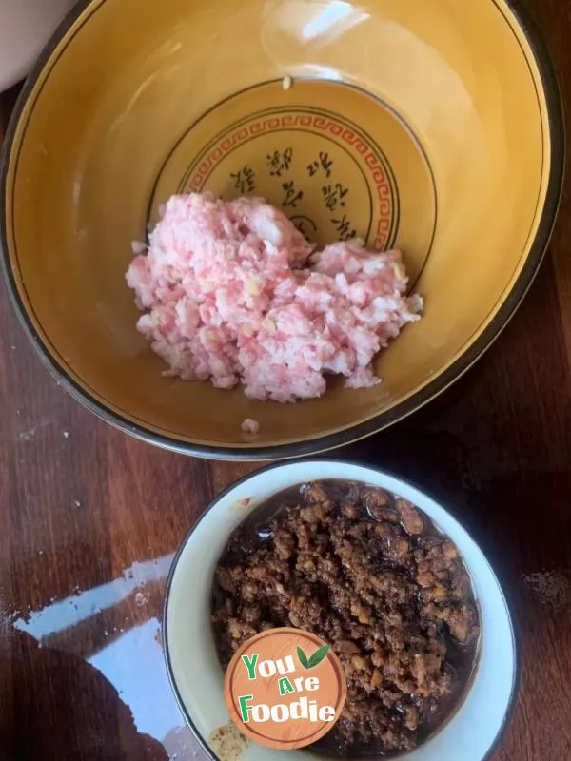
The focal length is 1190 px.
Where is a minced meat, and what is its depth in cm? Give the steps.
Location: (357, 605)
Opposite edges: (262, 506), (452, 708)
Apparent span = √((452 − 262)² + (708 − 506)²) = 277 px
Physical span ≈ 9.7 cm
Distance from the camera = focal length × physical span / apparent span = 1190 × 9.7 / 277 = 41.7 cm
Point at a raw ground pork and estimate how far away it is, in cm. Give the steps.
Location: (264, 299)
Opposite edges: (129, 267), (398, 333)
Apparent span = √((398 − 129)² + (333 − 267)²) = 277 px
Physical span ≈ 10.2 cm
Distance from the camera = focal length × physical span / apparent span = 1190 × 10.2 / 277 = 43.8 cm
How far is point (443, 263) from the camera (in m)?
0.443
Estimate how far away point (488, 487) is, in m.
0.435
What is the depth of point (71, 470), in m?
0.468
